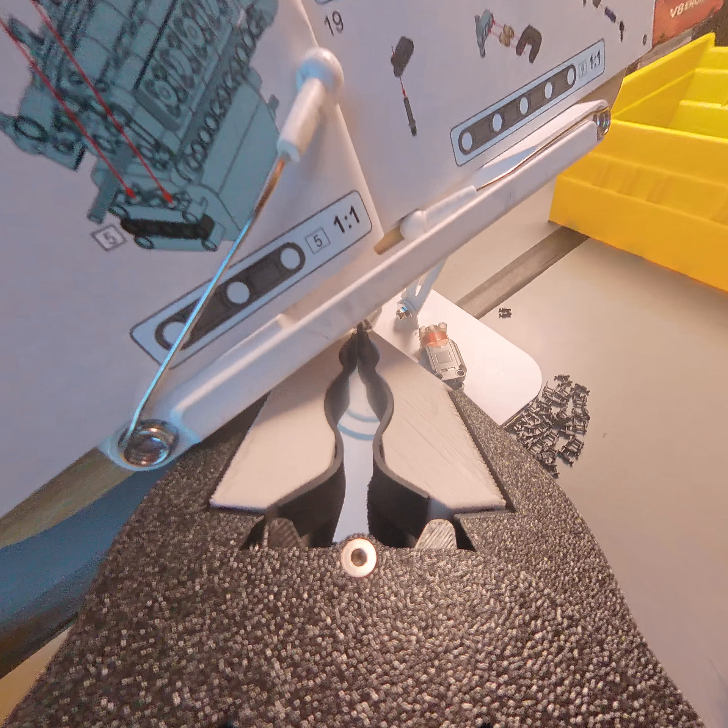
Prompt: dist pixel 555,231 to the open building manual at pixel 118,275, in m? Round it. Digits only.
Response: 0.40

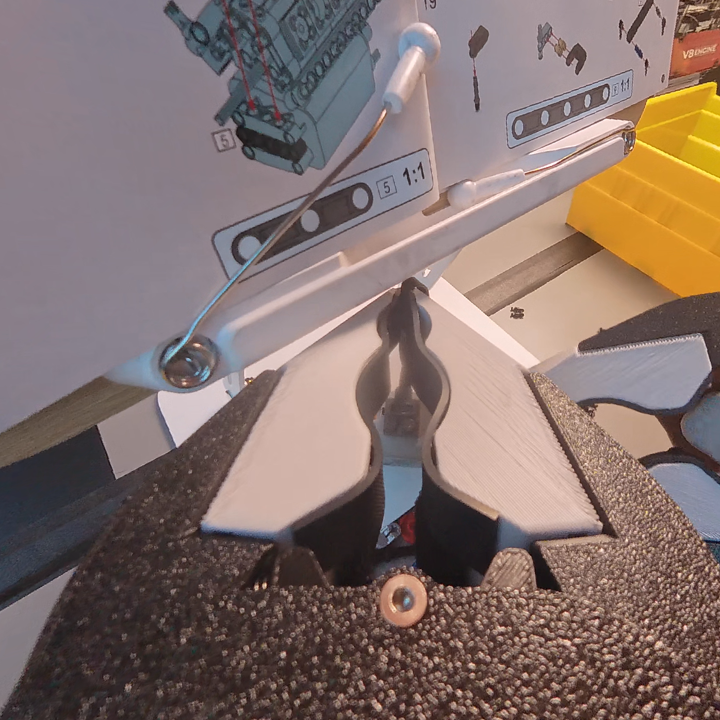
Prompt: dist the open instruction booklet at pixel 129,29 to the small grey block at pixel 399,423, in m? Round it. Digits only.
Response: 0.22

